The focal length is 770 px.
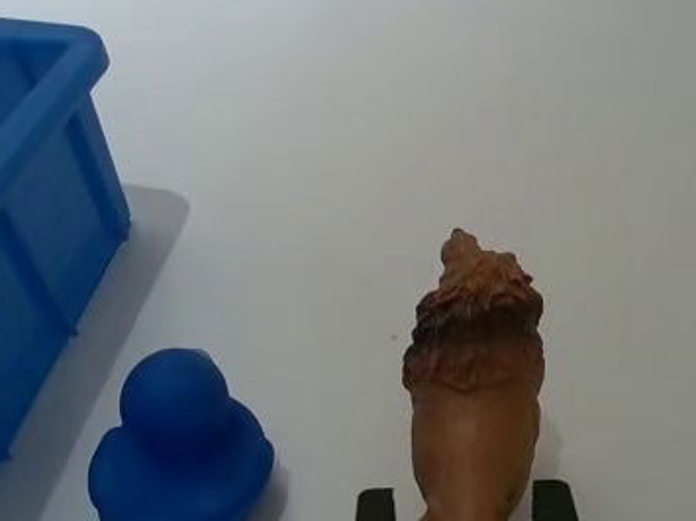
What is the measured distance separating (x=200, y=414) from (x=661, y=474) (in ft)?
0.416

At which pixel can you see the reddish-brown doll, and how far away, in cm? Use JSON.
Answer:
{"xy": [475, 377], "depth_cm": 16.7}

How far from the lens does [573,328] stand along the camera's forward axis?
249 millimetres

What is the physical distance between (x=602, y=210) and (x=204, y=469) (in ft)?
0.588

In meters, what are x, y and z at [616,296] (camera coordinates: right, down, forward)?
(0.092, 0.012, 0.257)

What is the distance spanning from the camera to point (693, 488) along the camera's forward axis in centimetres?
20.2

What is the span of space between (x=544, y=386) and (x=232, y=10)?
0.920 feet

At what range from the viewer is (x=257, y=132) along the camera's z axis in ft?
1.128

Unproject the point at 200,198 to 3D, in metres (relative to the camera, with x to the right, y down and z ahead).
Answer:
(-0.057, -0.024, 0.314)

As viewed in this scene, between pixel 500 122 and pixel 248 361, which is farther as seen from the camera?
pixel 500 122

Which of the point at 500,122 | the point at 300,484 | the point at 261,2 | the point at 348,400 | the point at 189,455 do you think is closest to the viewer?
the point at 189,455

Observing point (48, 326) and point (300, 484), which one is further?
point (48, 326)

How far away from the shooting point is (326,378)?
0.798ft

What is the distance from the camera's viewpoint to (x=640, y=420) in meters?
0.220

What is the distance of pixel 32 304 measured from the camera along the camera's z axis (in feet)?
0.787

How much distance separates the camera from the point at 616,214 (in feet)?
0.943

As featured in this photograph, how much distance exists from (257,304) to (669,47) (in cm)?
24.5

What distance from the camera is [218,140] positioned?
34.1 centimetres
